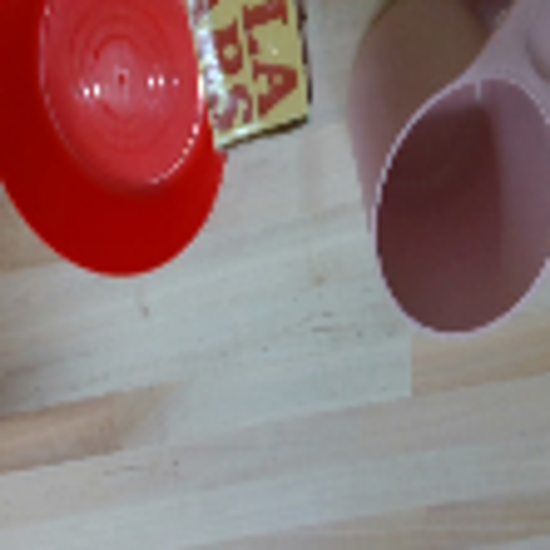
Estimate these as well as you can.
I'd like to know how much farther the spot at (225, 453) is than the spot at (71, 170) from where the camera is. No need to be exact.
63 mm
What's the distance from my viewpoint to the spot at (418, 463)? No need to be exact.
412 mm
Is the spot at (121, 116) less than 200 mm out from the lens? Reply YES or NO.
NO
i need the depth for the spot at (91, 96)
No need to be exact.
340 mm
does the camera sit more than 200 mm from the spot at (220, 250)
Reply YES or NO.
YES
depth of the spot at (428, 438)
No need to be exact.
406 mm
